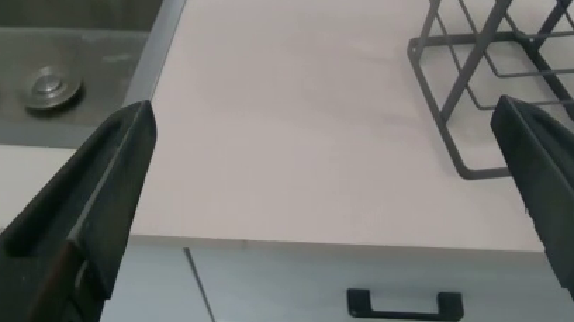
Operator: What distance is the drawer handle located at (404,301) from the camera at?
[1] 82.2 centimeters
[2] 175.8 centimeters
[3] 38.4 centimeters
Robot: [3] 38.4 centimeters
Operator: between point (73,17) and point (208,207) which is further from camera
[1] point (208,207)
[2] point (73,17)
Robot: [2] point (73,17)
Operator: Guess how far point (338,287) is from the lens.
[1] 36.2 centimeters
[2] 19.5 centimeters
Robot: [1] 36.2 centimeters
Operator: Point (200,71) is how far from the camera?
[1] 36.9 centimeters
[2] 25.1 centimeters
Robot: [1] 36.9 centimeters
Operator: How far off is point (528,3) from whoever took this picture?
[1] 43.7 centimeters
[2] 13.2 centimeters
[3] 29.4 centimeters
[4] 19.7 centimeters
Robot: [1] 43.7 centimeters
Operator: Find the distance between point (452,131) and the camera.
[1] 33.9 centimeters
[2] 73.4 centimeters
[3] 108.0 centimeters
[4] 49.9 centimeters
Robot: [1] 33.9 centimeters
Operator: How far does point (543,3) lie from the point of view of this shot?
[1] 43.5 centimeters
[2] 66.2 centimeters
Robot: [1] 43.5 centimeters
